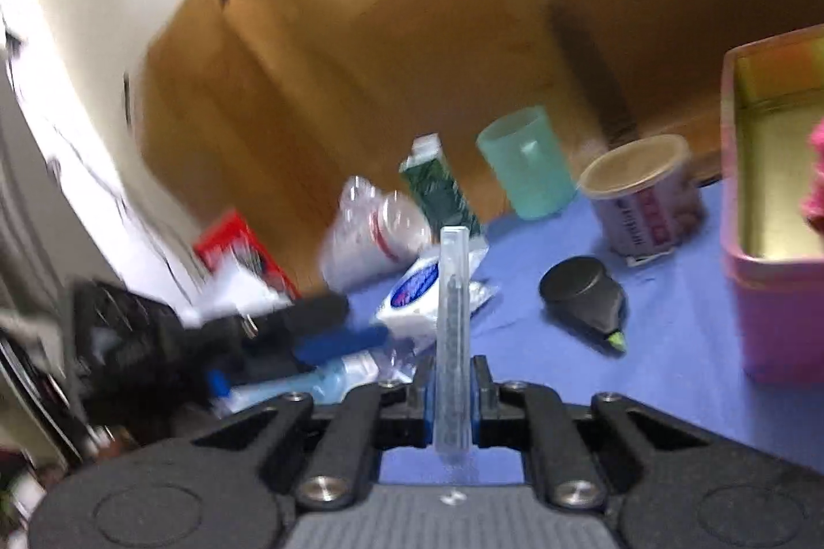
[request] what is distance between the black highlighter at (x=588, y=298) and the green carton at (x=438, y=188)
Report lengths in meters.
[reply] 0.237 meters
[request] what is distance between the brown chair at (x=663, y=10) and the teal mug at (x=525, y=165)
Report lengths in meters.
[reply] 0.235 meters
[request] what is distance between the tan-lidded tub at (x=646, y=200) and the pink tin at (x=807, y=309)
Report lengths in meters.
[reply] 0.153 meters
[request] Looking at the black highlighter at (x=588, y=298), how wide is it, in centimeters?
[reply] 4.5 centimeters
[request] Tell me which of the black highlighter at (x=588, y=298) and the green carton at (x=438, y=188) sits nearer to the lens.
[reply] the black highlighter
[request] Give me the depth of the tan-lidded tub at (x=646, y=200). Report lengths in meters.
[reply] 0.258 meters
